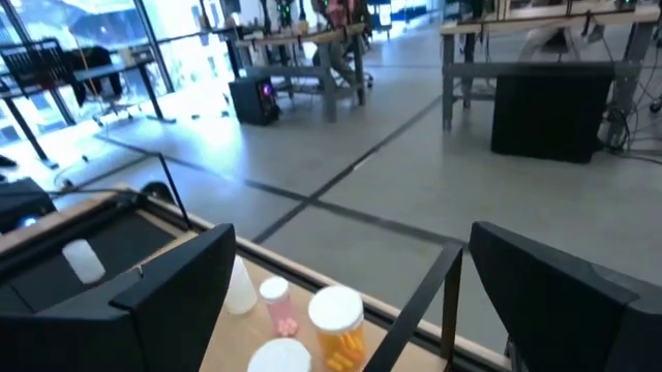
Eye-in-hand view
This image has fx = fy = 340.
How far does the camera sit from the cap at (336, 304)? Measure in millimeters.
It's about 295 mm away.
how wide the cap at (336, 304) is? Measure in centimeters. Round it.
My estimate is 5 cm.
